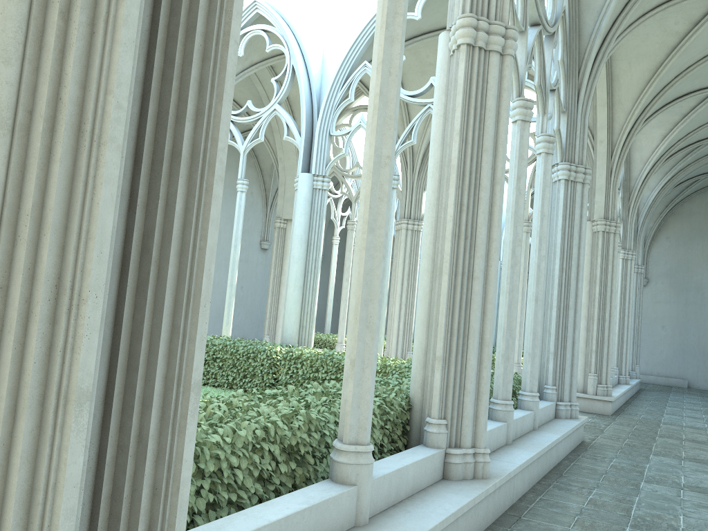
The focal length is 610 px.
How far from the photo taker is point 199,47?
198 cm

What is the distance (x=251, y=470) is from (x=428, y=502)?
4.45 ft

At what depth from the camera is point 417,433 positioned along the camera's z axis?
16.5 feet

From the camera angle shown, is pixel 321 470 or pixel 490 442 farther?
pixel 490 442

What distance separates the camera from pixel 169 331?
191cm

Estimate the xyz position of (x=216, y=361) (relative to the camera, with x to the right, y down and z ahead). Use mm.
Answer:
(-2458, 1706, 10926)

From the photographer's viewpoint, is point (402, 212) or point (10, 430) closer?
point (10, 430)

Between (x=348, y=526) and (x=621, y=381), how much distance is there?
1537 centimetres

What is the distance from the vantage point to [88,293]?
1.56 m

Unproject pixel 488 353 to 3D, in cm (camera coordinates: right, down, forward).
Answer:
(108, 71, 492)

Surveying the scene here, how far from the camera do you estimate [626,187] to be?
17.1 meters

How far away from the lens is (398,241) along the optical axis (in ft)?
50.8

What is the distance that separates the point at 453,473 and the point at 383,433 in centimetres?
61

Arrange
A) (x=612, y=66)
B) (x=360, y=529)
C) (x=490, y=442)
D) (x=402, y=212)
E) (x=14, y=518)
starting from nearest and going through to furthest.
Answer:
(x=14, y=518)
(x=360, y=529)
(x=490, y=442)
(x=612, y=66)
(x=402, y=212)

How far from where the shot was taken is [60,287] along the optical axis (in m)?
1.57

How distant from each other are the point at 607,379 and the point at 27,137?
43.3 feet

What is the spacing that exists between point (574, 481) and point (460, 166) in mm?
3799

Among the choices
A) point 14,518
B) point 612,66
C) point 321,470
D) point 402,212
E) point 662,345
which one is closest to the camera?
point 14,518

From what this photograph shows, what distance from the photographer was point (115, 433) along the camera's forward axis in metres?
1.87

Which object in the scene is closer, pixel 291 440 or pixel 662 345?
pixel 291 440

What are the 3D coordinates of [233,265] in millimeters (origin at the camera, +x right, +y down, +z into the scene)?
(-2391, 7, 12150)

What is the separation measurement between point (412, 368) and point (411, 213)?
10518mm

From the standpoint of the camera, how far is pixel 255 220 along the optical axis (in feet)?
75.2
